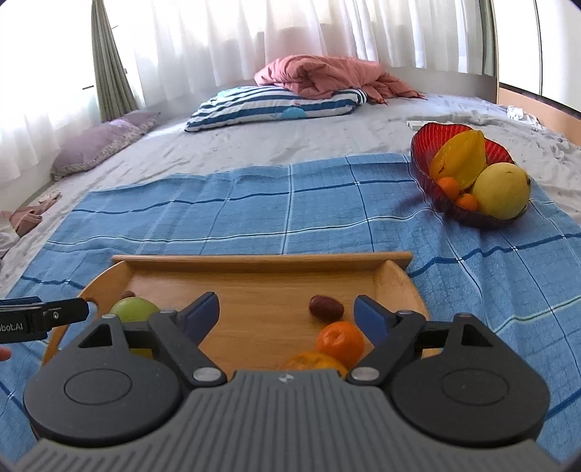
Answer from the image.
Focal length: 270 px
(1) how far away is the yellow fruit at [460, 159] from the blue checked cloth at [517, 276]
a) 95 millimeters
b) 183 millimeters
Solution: b
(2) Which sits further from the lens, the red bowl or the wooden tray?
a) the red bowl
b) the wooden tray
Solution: a
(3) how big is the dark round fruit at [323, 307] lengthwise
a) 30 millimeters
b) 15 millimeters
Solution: a
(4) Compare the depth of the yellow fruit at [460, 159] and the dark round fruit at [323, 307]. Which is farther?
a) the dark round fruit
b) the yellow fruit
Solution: b
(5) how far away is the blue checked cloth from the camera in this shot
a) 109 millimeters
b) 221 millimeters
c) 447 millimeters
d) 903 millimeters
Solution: b
